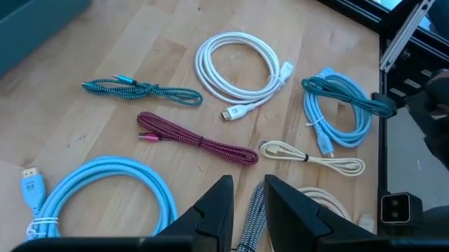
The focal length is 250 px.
[request] Where is the light blue coil at (x=102, y=190) left-right relative to the gripper fingers, and how far? No need to be exact. Spell it out.
[reply] Left six inches
[request] Give the vertical distance between the gripper's pointing direction and the light blue coil at (x=102, y=190) in the hand-mounted camera view. No need to be exact. Spell it out.
[reply] Down four inches
[request] What's the remaining forward stroke to the light blue coil at (x=102, y=190)? No need to be exact. Spell it out.
[reply] Six inches
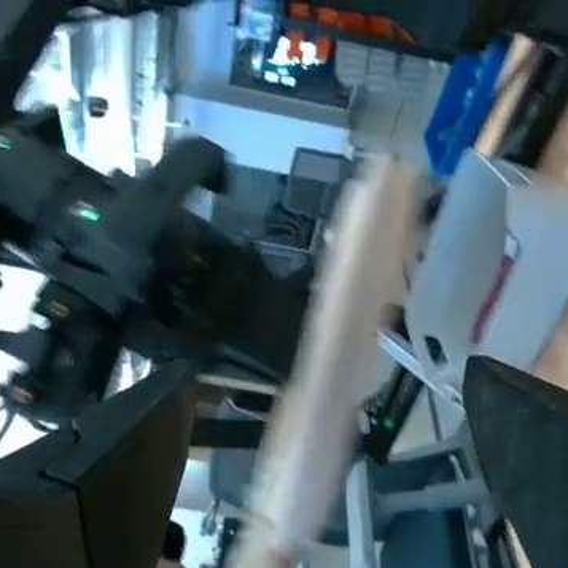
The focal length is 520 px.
[request] What's the remaining forward stroke to the beige strip at (x=333, y=366)? No need to be exact. Spell it out.
[reply] One inch
